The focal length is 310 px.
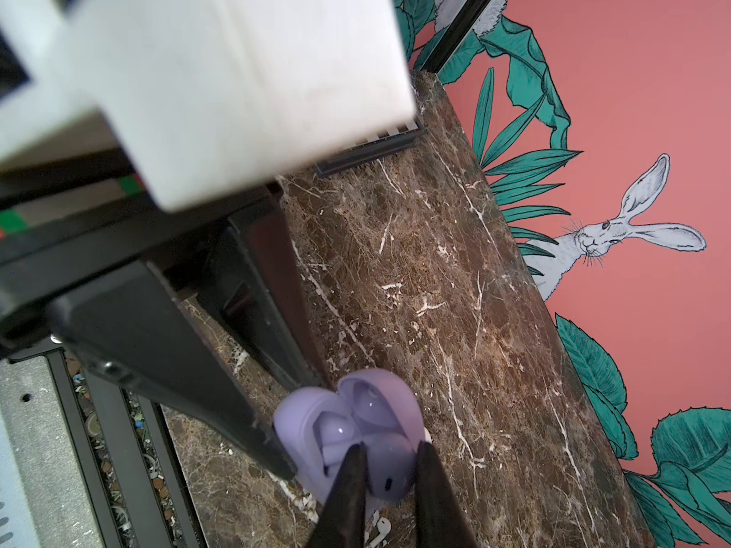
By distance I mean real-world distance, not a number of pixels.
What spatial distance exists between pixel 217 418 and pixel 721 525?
0.985 m

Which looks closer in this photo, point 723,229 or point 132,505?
point 132,505

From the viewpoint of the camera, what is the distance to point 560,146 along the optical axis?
621 mm

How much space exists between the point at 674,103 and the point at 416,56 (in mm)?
528

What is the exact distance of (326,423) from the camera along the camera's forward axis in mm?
101

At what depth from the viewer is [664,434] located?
1.941 feet

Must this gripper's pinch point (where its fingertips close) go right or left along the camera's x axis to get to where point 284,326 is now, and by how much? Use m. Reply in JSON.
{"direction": "left", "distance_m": 0.035}

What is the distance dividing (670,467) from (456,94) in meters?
0.924

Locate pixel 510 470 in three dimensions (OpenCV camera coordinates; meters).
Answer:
(0.242, 0.304, 0.486)

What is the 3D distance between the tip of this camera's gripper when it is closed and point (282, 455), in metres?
0.035

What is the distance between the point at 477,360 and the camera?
1.734 ft

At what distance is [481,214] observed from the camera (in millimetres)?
673

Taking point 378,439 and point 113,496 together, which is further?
point 113,496

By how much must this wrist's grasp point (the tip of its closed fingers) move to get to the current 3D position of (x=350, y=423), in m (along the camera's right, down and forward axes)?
(-0.012, -0.007, 0.008)

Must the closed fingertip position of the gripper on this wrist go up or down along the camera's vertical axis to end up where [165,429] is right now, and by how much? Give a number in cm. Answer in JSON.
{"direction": "down", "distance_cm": 9.3}

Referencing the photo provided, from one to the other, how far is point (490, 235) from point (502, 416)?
1.136 feet

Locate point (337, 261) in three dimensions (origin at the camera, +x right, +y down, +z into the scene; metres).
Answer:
(-0.039, -0.016, 0.461)

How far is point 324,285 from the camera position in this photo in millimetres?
438

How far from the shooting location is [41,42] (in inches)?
1.59

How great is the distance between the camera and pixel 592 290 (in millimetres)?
637

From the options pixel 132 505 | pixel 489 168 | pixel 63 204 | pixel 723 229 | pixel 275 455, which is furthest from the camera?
pixel 489 168

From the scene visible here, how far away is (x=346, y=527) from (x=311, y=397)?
0.140 feet

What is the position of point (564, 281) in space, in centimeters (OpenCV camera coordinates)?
(46.2, 1.8, 67.9)

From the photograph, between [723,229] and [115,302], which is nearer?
[115,302]

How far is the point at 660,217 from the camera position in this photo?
52.3 cm

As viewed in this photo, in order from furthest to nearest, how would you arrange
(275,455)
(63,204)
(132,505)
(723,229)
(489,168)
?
(489,168) → (723,229) → (132,505) → (275,455) → (63,204)

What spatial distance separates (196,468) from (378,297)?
28.8 centimetres
